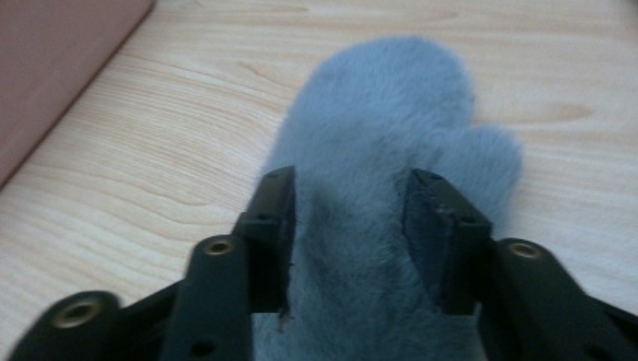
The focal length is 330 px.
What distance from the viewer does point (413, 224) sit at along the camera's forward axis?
0.10 m

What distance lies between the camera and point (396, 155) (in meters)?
0.12

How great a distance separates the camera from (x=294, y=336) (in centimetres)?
9.8

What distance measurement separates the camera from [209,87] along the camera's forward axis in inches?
8.17

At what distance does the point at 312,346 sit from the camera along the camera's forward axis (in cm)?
9.6

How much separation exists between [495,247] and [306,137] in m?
0.10

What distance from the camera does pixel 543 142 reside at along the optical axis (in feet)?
0.47

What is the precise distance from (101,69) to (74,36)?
29mm

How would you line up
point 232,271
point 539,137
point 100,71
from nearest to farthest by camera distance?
point 232,271, point 539,137, point 100,71

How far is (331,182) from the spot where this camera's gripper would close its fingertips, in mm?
19

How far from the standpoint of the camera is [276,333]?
0.10m

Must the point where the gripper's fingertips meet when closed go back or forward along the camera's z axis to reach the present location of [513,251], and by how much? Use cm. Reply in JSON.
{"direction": "back", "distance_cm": 4.6}

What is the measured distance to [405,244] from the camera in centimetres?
10.7

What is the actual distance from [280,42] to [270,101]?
0.05 meters

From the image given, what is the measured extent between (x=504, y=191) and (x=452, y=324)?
48 mm

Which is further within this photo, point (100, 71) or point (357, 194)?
point (100, 71)

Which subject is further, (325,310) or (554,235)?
(554,235)

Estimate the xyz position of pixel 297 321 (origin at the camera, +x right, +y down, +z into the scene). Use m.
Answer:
(-0.007, 0.044, 0.101)

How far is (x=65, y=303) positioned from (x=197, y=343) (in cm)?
2.8

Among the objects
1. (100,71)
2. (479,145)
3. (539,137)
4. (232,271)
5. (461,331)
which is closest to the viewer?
(232,271)

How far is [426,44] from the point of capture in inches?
6.38

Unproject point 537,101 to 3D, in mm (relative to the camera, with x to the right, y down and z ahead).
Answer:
(105, -38, 155)

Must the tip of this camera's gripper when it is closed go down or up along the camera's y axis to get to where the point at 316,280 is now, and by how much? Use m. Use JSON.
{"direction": "down", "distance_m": 0.027}

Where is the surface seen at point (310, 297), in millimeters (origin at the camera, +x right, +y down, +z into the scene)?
(-2, 38, 105)

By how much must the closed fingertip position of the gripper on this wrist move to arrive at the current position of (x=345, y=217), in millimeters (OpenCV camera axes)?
(1, 7, 7)

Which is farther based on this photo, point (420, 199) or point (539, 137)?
point (539, 137)

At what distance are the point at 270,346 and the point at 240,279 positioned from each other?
0.05 meters
